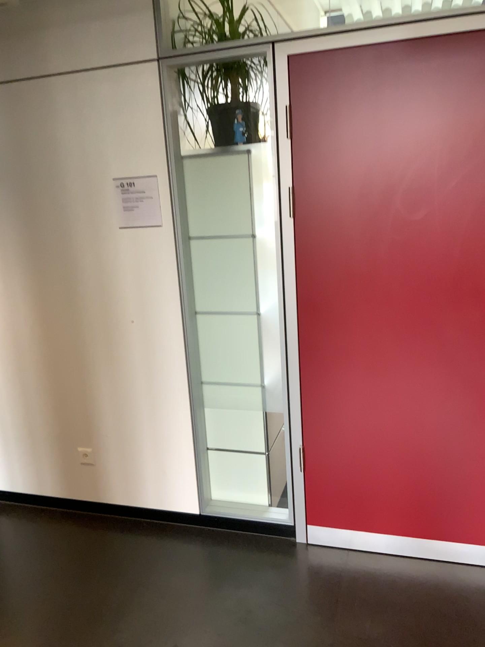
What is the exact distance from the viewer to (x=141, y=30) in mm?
2174

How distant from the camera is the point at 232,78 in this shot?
2.41 m

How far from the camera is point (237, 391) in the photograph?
256 centimetres

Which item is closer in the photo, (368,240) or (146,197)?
(368,240)

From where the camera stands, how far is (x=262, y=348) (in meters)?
2.44

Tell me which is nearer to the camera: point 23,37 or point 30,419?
point 23,37

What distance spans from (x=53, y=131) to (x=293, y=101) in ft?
3.54

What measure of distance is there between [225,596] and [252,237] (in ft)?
4.90

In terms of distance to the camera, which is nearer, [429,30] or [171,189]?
[429,30]

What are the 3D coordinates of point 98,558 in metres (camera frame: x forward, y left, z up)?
(2.47, 0.65, -1.11)

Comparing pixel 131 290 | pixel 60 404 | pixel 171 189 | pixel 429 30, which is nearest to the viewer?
pixel 429 30

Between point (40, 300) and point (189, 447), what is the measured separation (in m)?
1.02

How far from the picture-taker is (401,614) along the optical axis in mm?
2061

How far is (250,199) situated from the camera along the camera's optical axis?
2.32 m

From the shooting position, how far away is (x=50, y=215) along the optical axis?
251 cm

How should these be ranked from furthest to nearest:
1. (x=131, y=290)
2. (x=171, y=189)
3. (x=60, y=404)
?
(x=60, y=404) → (x=131, y=290) → (x=171, y=189)

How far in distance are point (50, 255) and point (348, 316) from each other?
142cm

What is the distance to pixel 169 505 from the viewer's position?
8.91ft

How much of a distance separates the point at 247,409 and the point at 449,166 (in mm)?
1366

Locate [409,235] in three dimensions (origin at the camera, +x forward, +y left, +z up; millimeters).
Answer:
(2064, -641, 311)

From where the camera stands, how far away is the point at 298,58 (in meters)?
2.02

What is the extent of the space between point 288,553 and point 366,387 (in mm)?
845

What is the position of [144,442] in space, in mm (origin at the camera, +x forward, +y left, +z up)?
(2654, 479, -618)
